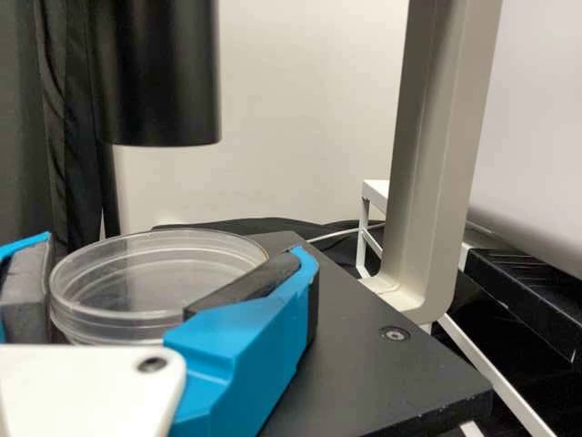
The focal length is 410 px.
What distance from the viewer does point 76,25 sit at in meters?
0.79

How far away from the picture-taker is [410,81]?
213 mm

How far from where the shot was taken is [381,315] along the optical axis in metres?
0.19

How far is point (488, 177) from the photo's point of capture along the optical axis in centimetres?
36.0

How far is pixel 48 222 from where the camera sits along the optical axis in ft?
2.89

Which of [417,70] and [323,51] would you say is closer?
[417,70]

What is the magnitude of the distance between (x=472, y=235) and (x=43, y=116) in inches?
33.06

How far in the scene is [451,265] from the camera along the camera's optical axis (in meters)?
0.22

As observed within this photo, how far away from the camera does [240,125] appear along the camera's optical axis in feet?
3.06

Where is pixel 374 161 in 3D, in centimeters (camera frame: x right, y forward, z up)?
(21.3, 100.9, 13.2)

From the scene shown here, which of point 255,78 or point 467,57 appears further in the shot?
point 255,78

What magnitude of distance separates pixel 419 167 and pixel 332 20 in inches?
31.11

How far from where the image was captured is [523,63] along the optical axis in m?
0.32

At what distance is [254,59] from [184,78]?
82.0 cm

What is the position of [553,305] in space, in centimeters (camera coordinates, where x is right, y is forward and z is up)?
(17.2, 26.7, -5.8)

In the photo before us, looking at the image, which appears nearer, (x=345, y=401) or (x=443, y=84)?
(x=345, y=401)

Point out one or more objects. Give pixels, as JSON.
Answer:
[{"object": "round dish", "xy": [155, 272]}]

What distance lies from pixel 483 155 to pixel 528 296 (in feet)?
0.45
